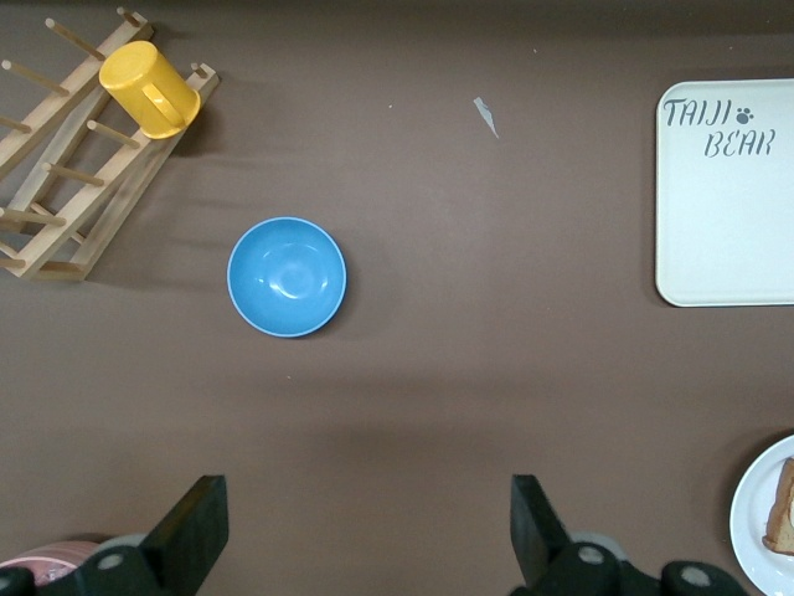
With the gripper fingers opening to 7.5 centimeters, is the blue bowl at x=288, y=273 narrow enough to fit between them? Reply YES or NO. NO
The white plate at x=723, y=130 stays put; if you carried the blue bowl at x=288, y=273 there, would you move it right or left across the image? right
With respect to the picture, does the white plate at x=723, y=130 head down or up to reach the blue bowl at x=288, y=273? down
